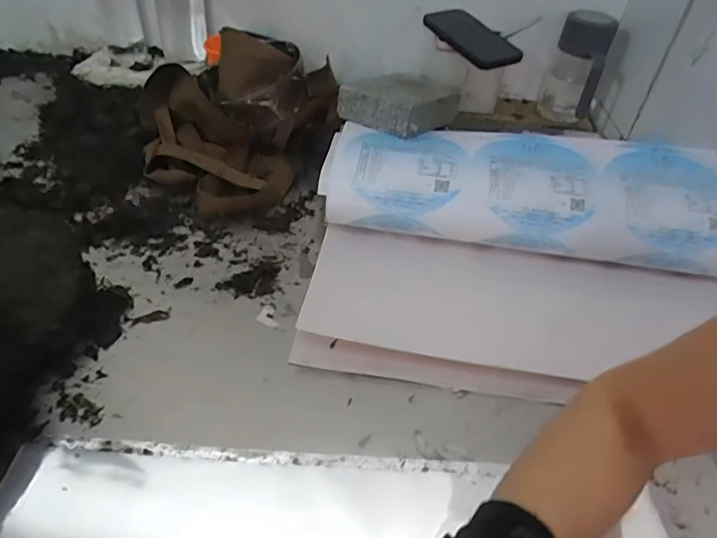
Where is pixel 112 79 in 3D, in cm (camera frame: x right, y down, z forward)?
(-40.5, -31.3, 86.2)

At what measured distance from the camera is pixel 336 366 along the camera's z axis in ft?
1.64

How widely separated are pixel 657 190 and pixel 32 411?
70.4 centimetres

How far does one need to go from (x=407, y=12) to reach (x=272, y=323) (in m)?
0.52

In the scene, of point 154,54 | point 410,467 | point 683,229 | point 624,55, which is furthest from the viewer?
point 154,54

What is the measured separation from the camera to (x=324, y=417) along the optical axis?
46.2 centimetres

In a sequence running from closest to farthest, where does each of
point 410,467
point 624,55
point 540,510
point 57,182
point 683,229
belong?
point 540,510, point 410,467, point 683,229, point 57,182, point 624,55

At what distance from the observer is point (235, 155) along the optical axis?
2.472 ft

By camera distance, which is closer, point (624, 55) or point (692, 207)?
point (692, 207)

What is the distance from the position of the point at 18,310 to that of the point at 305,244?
0.994ft

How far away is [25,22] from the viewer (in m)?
0.91

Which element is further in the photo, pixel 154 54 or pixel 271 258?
pixel 154 54

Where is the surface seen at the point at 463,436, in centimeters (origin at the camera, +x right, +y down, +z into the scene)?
(9.3, 14.7, 46.0)

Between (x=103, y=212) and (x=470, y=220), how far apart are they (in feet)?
1.47

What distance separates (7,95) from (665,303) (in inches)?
39.65

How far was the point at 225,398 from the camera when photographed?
1.552ft

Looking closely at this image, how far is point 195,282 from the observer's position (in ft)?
1.88

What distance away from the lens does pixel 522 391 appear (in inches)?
19.40

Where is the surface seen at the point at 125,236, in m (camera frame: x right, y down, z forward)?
(-0.273, -0.039, 0.610)

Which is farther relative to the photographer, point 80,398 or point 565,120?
point 565,120

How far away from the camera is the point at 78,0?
2.888ft

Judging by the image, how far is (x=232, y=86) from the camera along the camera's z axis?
0.78m

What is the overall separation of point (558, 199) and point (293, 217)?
326 mm
